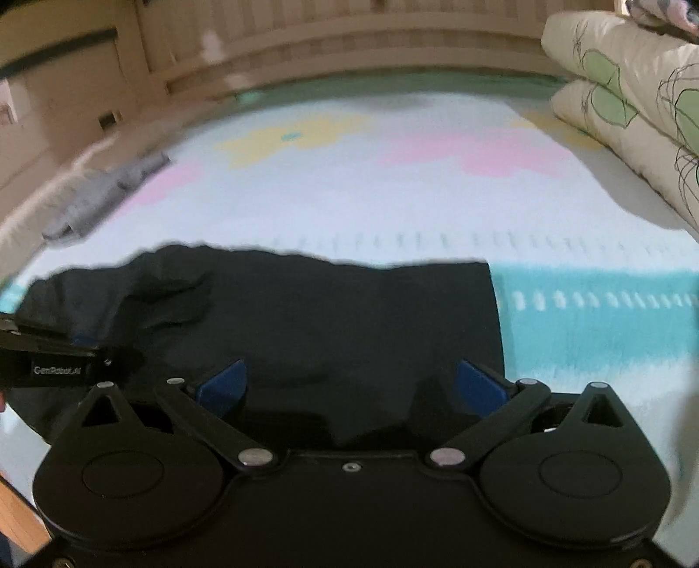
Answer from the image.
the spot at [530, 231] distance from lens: 28 centimeters
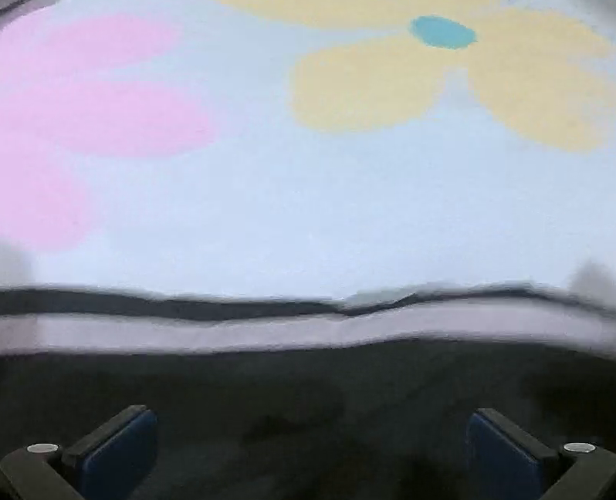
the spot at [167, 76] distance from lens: 32 centimeters
